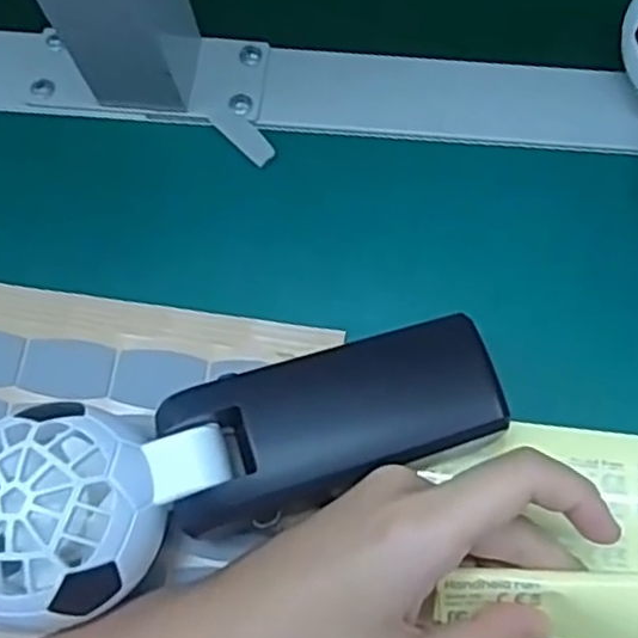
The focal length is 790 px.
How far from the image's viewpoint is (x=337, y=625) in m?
0.221

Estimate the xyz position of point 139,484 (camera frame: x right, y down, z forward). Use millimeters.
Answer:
(-51, 48, 243)

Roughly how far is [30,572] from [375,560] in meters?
0.092

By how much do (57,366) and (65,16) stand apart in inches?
4.93

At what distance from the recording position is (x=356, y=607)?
0.724 ft

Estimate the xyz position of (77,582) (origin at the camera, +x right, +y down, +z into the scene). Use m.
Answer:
(-0.065, 0.071, 0.231)

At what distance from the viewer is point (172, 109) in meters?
0.334

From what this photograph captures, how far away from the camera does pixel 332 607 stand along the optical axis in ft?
0.724

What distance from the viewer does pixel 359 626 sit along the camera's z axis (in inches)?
8.71

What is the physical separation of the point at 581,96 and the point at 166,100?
0.177 meters

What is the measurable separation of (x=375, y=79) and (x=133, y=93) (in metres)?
0.105

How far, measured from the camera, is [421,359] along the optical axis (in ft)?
0.869

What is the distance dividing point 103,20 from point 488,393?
19.2cm

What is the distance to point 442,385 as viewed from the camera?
0.262 meters

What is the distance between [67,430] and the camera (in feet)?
0.788

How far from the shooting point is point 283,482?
245 millimetres

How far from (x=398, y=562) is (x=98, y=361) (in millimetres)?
137

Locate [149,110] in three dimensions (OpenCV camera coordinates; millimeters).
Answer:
(-70, -88, 337)
